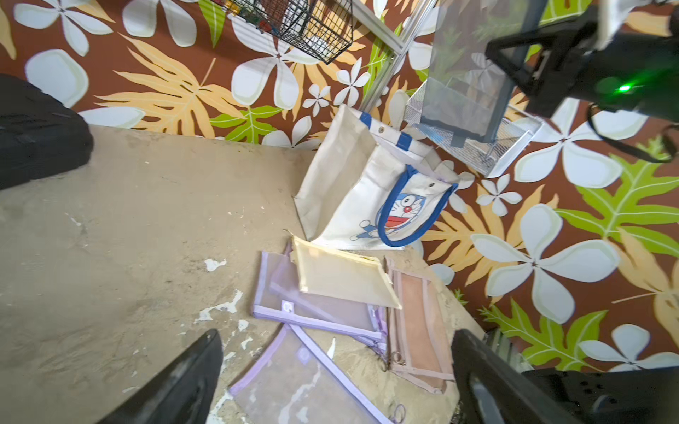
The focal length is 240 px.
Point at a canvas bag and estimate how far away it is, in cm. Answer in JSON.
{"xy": [373, 171], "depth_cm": 41.4}
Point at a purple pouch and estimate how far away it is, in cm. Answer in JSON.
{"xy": [293, 387], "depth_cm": 30.2}
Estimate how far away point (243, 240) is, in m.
0.419
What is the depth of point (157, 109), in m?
0.481
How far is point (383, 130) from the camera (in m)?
0.576
